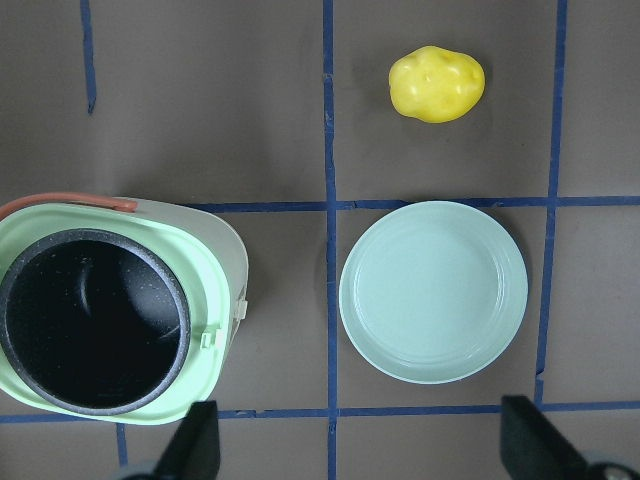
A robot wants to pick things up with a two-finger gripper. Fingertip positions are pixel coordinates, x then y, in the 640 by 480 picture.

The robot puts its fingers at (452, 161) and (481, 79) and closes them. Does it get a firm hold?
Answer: No

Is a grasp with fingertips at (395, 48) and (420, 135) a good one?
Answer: Yes

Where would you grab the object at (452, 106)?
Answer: [[422, 132], [443, 42]]

